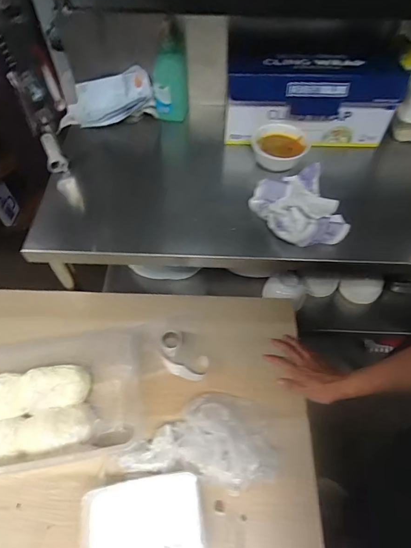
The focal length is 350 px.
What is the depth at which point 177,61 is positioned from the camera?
0.782 metres

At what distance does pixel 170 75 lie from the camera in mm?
788

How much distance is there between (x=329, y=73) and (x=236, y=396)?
64.9 centimetres

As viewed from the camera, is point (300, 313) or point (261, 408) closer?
point (261, 408)

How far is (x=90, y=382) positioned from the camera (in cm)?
64.1

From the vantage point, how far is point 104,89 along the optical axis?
2.713 ft

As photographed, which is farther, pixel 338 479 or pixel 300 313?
pixel 300 313

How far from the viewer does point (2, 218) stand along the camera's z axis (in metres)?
1.732

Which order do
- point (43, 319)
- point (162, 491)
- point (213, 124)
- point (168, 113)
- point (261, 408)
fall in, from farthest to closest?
point (213, 124), point (168, 113), point (43, 319), point (261, 408), point (162, 491)

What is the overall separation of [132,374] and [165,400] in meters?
0.081

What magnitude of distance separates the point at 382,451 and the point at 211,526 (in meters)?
0.353

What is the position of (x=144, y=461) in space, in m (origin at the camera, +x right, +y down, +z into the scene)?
(-0.098, 0.304, 0.566)

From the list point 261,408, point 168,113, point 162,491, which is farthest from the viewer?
point 168,113

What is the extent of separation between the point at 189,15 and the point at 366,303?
817 mm

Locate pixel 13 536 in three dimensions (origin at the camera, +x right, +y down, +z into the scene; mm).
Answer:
(-295, 404, 537)

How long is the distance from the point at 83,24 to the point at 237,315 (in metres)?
0.729

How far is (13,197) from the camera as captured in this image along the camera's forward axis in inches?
69.16

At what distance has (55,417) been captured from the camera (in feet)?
1.925

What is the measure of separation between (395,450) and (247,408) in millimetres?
292

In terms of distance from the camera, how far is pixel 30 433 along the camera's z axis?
0.571 metres

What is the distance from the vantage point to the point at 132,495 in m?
0.510

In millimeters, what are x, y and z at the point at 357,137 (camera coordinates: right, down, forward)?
(337, -302, 782)

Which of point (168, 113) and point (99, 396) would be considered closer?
point (99, 396)
